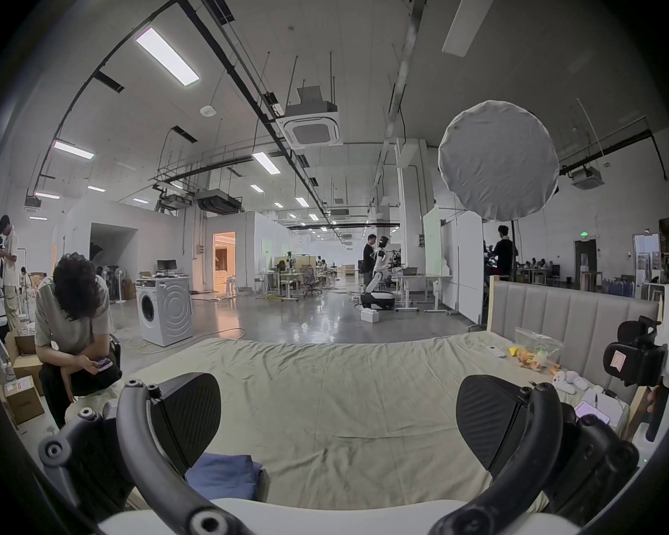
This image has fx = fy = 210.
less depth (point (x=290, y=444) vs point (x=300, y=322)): Point (x=290, y=444)
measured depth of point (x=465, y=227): 3.02 meters
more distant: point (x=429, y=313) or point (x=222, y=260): Point (x=222, y=260)
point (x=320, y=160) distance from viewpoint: 7.46 meters
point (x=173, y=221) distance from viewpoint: 6.25 meters
